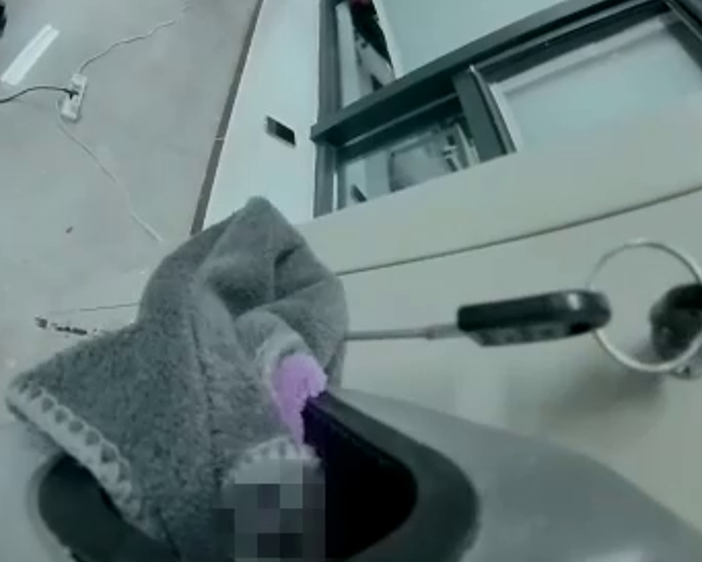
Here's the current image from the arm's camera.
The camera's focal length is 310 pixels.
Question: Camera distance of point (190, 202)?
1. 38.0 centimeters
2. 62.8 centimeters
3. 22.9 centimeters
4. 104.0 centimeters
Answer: 4.

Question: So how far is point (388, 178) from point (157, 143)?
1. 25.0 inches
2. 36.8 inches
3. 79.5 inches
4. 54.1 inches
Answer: 2.

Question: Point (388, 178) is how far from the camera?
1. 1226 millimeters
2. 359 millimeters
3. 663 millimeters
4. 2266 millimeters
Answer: 1.

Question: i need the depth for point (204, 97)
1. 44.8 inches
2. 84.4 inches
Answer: 1.

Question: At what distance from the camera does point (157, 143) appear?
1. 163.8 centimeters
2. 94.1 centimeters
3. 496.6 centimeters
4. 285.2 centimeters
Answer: 2.

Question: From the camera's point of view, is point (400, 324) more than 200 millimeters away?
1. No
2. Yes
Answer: 1.

